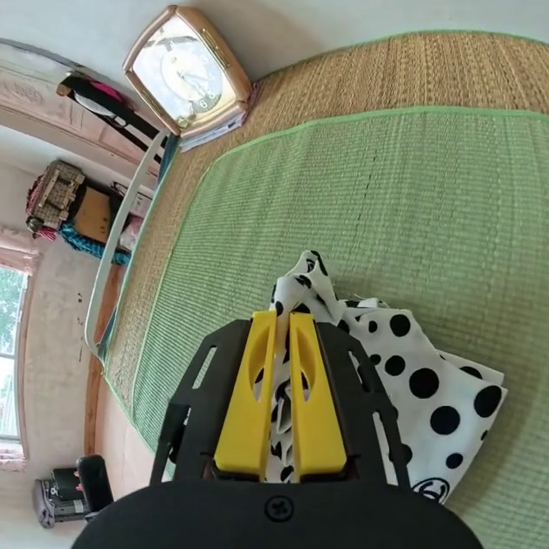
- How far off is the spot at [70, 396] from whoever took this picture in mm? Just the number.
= 2124
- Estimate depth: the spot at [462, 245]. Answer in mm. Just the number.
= 210
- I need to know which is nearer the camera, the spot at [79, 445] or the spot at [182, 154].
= spot at [182, 154]
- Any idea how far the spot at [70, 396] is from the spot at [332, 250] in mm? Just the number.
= 3468
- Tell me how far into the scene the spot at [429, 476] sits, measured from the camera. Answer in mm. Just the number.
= 143
